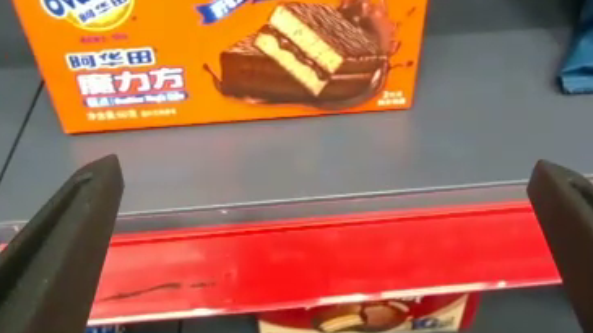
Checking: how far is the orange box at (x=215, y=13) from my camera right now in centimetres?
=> 22.7 cm.
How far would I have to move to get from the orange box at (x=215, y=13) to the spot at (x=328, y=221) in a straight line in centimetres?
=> 10.0 cm.
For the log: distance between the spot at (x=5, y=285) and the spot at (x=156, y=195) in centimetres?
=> 14.6 cm.
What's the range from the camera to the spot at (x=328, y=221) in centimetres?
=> 21.9 cm.
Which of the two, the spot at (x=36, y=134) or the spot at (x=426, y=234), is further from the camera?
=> The spot at (x=36, y=134).
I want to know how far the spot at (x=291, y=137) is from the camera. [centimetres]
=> 25.4 cm.
